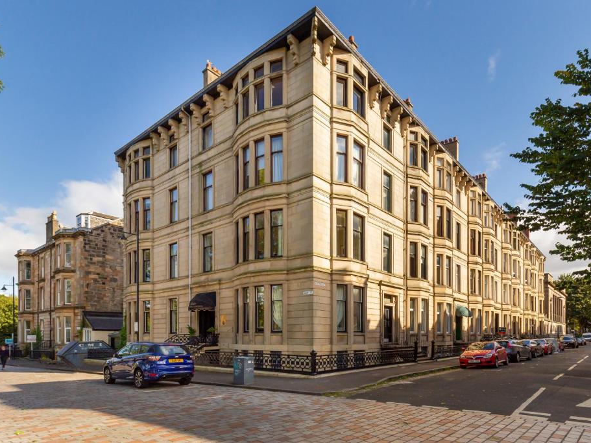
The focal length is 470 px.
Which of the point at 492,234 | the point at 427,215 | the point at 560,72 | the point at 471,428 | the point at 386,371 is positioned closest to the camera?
the point at 471,428

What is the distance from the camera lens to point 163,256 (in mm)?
32329

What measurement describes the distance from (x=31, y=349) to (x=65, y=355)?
75.1ft

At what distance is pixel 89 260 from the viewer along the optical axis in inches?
1790

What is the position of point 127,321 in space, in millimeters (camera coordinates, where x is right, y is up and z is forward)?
(-12052, -7167, 34294)

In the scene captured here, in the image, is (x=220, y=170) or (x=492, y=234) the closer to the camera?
(x=220, y=170)

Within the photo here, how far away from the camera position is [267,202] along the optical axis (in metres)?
23.1

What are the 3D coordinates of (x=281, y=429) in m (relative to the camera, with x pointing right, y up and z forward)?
(-0.28, -4.15, 9.50)

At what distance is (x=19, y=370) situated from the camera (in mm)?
31927

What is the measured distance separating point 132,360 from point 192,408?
6.65m

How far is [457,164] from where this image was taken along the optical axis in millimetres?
39348

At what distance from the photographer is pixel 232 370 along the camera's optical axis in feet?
70.7

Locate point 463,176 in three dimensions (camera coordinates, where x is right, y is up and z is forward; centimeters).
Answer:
(1467, 397, 4114)

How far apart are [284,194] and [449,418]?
14.0m

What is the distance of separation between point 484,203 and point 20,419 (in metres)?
46.0

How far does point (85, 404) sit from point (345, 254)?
13.3 metres

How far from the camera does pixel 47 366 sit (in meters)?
34.3

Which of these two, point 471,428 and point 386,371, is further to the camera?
point 386,371

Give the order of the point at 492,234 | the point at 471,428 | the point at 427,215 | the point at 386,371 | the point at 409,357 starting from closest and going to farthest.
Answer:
the point at 471,428 → the point at 386,371 → the point at 409,357 → the point at 427,215 → the point at 492,234

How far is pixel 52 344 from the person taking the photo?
4793 centimetres

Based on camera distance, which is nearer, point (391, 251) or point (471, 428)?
point (471, 428)

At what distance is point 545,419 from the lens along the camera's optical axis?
403 inches

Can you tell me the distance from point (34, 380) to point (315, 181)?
15.8 m
